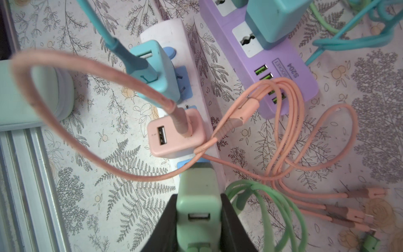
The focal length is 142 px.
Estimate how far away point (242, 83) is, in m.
0.168
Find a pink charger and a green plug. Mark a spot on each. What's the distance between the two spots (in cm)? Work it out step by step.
Pink charger: at (174, 139), depth ≈ 9.8 cm
Green plug: at (197, 196), depth ≈ 7.8 cm
Difference across the image ≈ 3.1 cm
Depth difference = 9.8 − 7.8 = 2.0 cm
Distance = √(difference across the image² + depth difference²) = √(3.1² + 2.0²) = 3.7 cm
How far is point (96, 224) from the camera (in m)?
0.182
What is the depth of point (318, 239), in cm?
15.1
